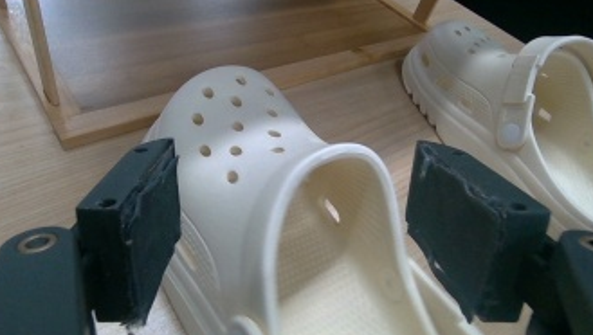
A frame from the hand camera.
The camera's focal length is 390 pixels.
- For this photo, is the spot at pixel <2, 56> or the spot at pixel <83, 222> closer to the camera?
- The spot at pixel <83, 222>
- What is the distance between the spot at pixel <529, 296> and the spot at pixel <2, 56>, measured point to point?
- About 36.0 centimetres
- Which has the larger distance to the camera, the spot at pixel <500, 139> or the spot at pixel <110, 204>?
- The spot at pixel <500, 139>
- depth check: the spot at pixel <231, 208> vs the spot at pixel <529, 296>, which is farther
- The spot at pixel <231, 208>
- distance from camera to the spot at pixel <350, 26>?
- About 47.2 centimetres
